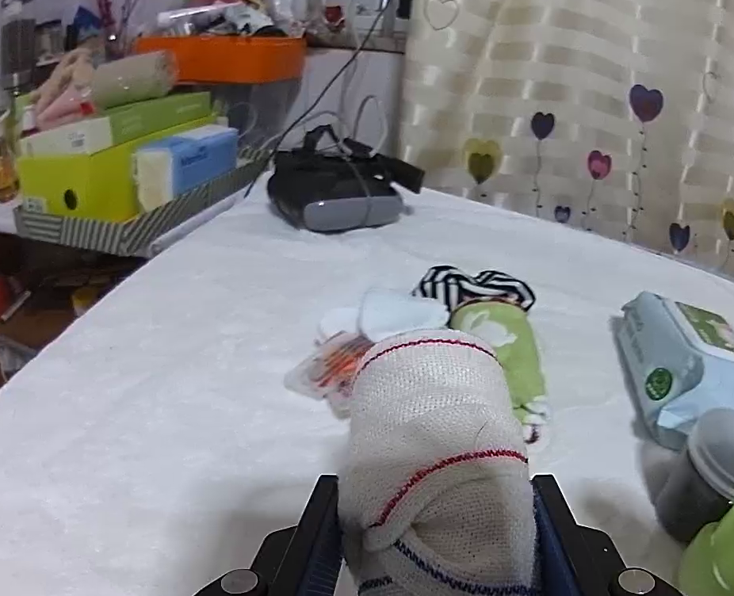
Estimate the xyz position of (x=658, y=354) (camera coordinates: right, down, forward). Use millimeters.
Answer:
(204, 36, 299)

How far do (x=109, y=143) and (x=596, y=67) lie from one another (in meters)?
0.689

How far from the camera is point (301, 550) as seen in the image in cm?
8.4

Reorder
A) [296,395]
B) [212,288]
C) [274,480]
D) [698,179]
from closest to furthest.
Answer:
[274,480], [296,395], [212,288], [698,179]

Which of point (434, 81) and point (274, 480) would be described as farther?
point (434, 81)

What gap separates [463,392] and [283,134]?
86.7cm

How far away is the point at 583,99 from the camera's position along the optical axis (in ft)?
2.216

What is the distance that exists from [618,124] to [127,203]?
73.2 centimetres

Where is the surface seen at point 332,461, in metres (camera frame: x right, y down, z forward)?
(-0.020, 0.087, 0.253)

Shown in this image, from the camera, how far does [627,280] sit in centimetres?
49.5

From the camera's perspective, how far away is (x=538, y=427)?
26.9 centimetres

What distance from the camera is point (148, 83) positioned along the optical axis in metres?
0.589

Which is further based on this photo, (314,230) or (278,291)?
(314,230)

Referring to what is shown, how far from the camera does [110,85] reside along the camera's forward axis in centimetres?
57.8

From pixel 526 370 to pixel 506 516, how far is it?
213mm

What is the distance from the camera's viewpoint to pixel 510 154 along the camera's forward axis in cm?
72.4

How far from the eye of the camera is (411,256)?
0.482 metres
